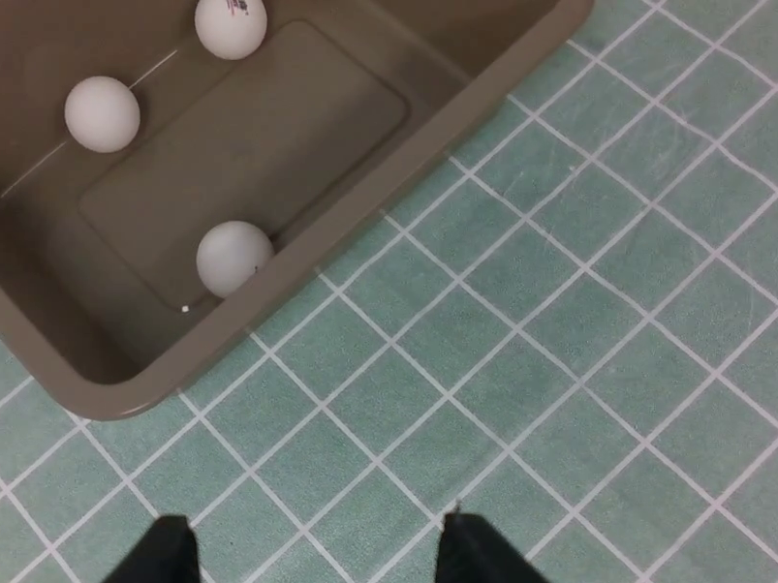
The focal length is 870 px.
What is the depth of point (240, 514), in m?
0.414
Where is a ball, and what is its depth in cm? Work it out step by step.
Position in the image: (100, 107)
Edge pixels: (102, 76), (102, 152)
Apparent size = 152 − 76 = 76 px
Real size ≈ 3.9 cm
Distance = focal length × real size / apparent size = 870 × 3.9 / 76 = 44.6 cm
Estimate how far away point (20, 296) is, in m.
0.385
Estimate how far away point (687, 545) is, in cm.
38.3
